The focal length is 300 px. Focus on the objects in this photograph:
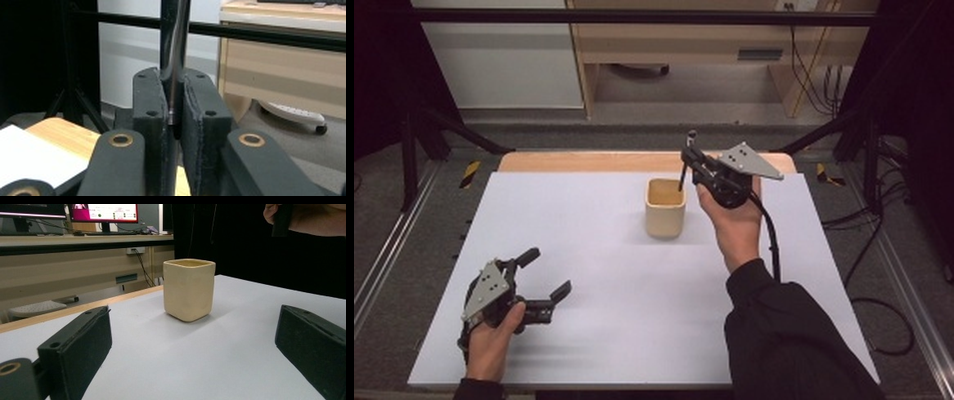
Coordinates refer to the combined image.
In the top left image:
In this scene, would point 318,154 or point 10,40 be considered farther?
point 318,154

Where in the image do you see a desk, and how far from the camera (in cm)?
(334,14), 112.5 cm

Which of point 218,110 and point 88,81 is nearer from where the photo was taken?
point 218,110

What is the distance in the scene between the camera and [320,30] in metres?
1.132

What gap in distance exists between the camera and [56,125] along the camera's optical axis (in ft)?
2.015

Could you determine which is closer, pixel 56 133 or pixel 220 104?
pixel 220 104

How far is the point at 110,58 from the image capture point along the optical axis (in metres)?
1.781

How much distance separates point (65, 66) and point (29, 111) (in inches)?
12.83

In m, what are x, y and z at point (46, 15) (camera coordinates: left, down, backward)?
(0.677, -0.440, -1.511)

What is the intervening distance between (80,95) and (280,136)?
1.133 m

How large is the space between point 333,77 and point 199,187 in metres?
1.298

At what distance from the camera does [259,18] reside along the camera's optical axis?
123.1cm

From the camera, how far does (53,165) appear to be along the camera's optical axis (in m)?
0.465

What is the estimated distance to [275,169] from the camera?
0.216 feet

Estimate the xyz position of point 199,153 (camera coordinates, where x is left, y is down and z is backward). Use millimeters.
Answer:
(-7, 15, -84)

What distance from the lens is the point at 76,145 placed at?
0.548 metres

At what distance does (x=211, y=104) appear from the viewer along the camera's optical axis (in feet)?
0.286

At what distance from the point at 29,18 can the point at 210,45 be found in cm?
92.3
